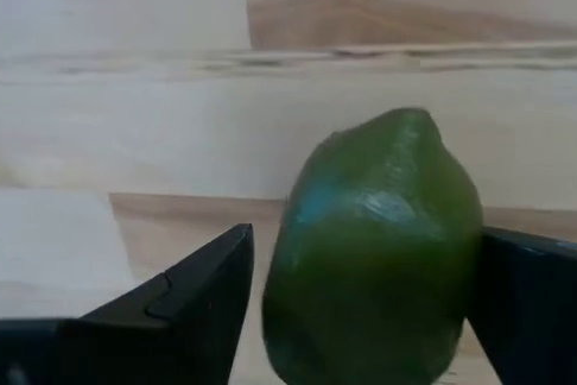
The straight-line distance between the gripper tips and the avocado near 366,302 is 2.6cm.
